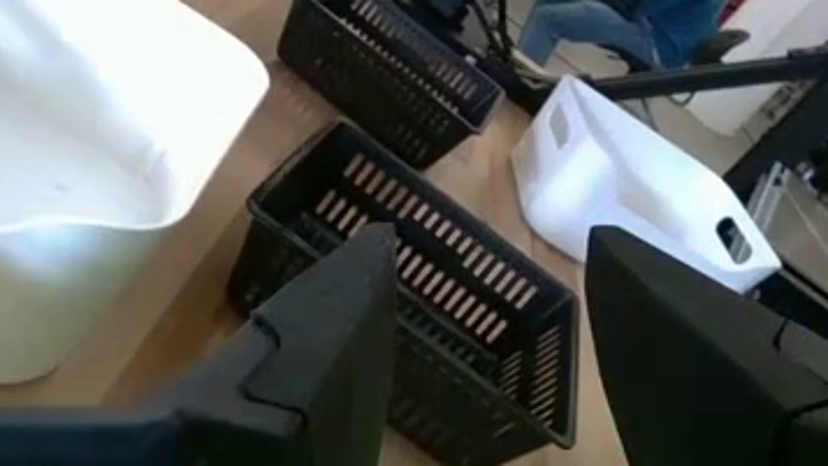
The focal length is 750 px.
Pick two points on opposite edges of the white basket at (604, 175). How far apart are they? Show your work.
True span ≈ 21.3 cm
Edges: (526, 135), (750, 288)
Apparent span = sqrt((750 - 526)^2 + (288 - 135)^2) = 271 px
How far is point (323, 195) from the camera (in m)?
0.392
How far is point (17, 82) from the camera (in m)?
0.322
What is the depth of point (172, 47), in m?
0.314
